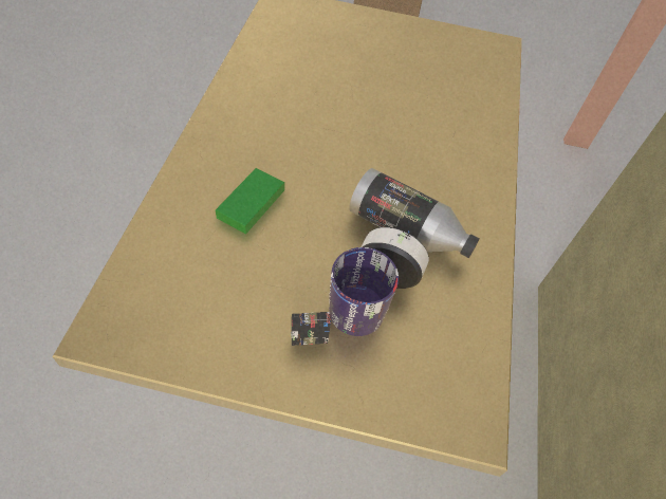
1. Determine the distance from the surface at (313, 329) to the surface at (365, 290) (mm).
Approx. 104 mm.
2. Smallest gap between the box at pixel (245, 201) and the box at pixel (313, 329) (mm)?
Approx. 164 mm.
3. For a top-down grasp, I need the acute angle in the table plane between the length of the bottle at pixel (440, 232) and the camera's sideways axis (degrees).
Approx. 32 deg.
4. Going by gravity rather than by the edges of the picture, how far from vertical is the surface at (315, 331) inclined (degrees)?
Approx. 0 deg.
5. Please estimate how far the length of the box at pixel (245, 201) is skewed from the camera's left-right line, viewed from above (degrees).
Approx. 60 deg.
